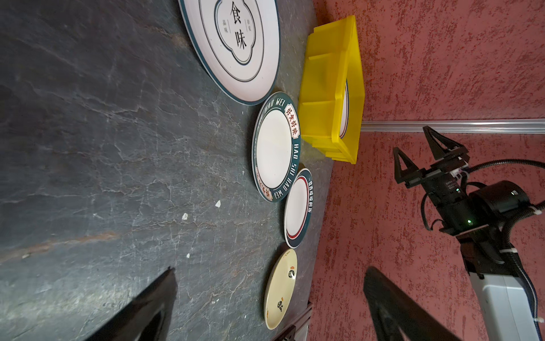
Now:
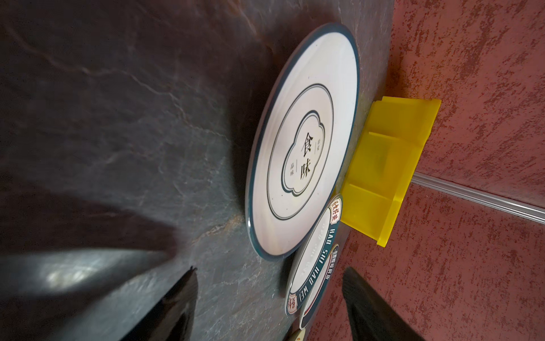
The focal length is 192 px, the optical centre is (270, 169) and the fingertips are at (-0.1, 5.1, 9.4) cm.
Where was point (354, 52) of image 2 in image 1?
out of view
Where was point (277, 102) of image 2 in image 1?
out of view
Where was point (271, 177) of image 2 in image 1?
[203, 13]
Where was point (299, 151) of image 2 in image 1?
[228, 13]
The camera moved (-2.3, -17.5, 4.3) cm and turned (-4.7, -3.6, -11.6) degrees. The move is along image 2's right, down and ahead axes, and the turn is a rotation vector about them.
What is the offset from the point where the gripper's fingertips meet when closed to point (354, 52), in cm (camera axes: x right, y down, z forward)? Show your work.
Match in image 1: out of view, so can't triangulate
Depth ≈ 15.9 cm
Right of the camera ≈ 7.0 cm
Down from the camera ≈ -9.0 cm
From the fingertips = (right, down, depth) - fingertips = (7.0, -9.0, 15.9) - (-0.1, 5.1, 9.4) = (7.1, -14.1, 6.5) cm
Is that point where the fingertips would close? no
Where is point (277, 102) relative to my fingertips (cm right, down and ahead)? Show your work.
Match in image 1: out of view, so can't triangulate
Depth ≈ 9.9 cm
Right of the camera ≈ 0.3 cm
Down from the camera ≈ -3.2 cm
From the fingertips = (right, down, depth) - fingertips = (0.3, -3.2, 9.9) - (-0.1, 5.1, 9.4) = (0.4, -8.3, 0.5) cm
Is that point where the fingertips would close? no
